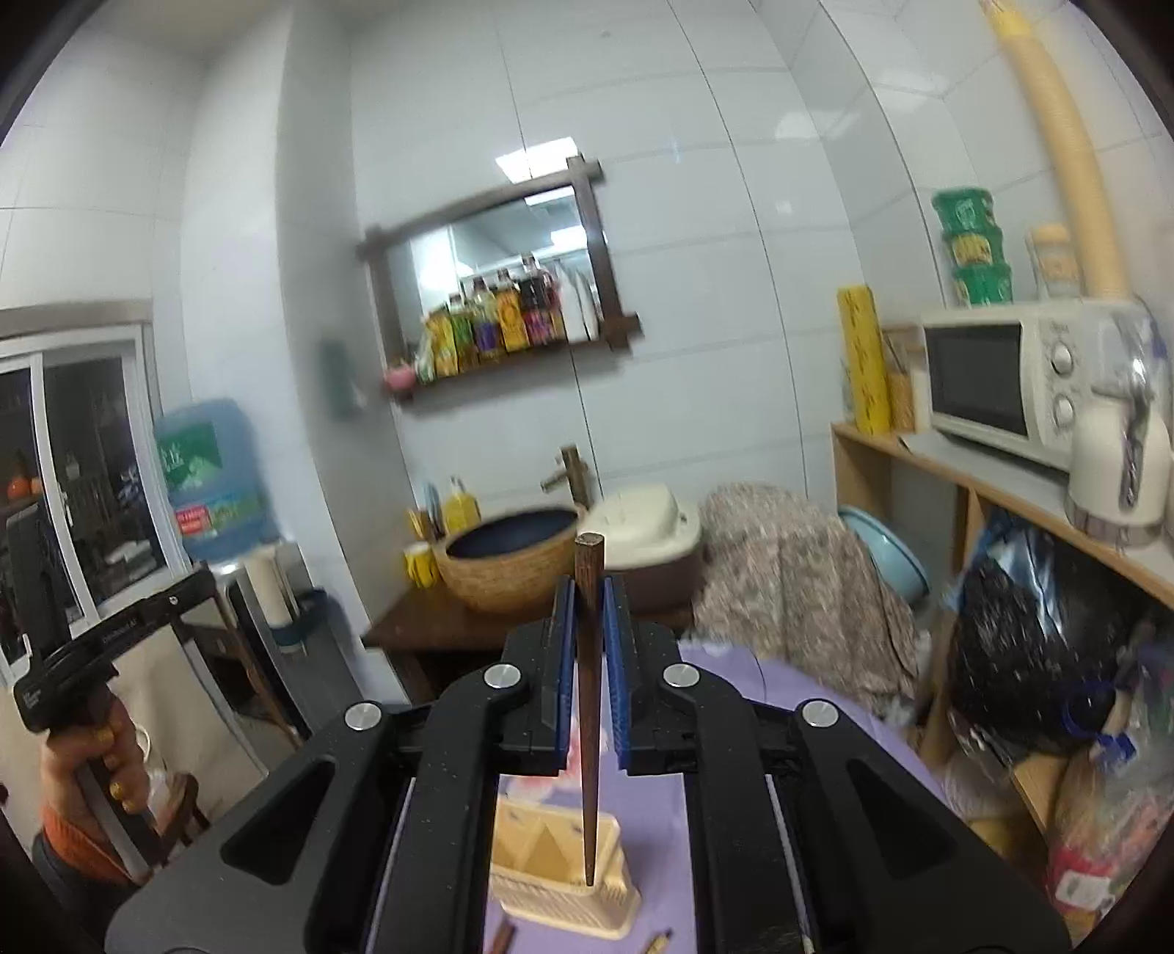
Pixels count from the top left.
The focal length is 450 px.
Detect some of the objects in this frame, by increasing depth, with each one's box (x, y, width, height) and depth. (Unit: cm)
1. blue water jug: [155, 399, 122, 164]; 79.1 cm
2. light blue basin: [838, 507, 91, 98]; 85.9 cm
3. round wash basin: [436, 506, 145, 107]; 89.8 cm
4. yellow cling wrap box: [837, 285, 54, 150]; 89.9 cm
5. wood framed mirror: [357, 155, 283, 216]; 120.0 cm
6. yellow mug: [404, 542, 36, 47]; 120.6 cm

